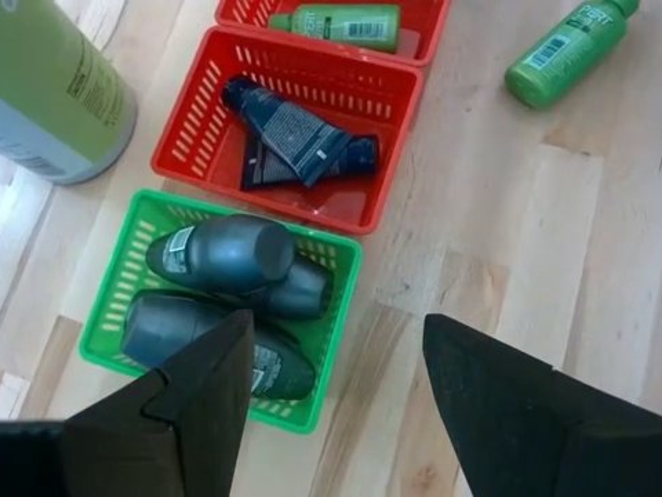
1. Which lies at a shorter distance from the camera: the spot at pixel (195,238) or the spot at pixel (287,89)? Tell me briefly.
The spot at pixel (195,238), by the look of it.
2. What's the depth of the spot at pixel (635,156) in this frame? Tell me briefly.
The spot at pixel (635,156) sits about 320 mm away.
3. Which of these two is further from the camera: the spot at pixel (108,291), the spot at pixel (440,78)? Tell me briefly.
The spot at pixel (440,78) is the farther one.
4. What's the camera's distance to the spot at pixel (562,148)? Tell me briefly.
Estimated at 325 mm.
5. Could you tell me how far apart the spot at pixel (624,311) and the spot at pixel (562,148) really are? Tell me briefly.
Around 117 mm.
